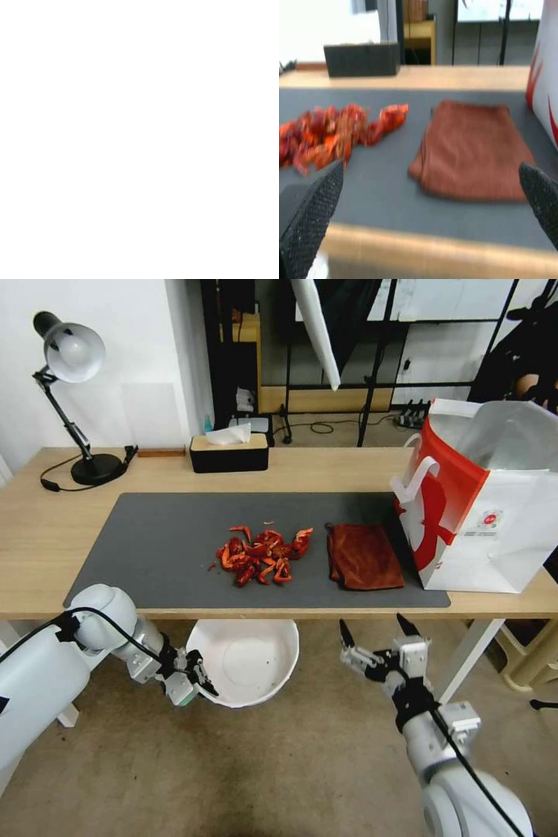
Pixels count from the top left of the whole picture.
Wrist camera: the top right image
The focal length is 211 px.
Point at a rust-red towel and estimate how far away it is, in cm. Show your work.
Position in the image: (473, 148)
Opposite edges: (420, 146), (534, 158)
Apparent size = sqrt((534 - 420)^2 + (158 - 146)^2) = 115 px
Actual size ≈ 14.3 cm
Distance from the camera = focal length * actual size / apparent size = 211 * 14.3 / 115 = 26.2 cm
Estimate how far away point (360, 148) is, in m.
0.323
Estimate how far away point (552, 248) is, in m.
0.181
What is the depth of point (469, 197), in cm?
21.9
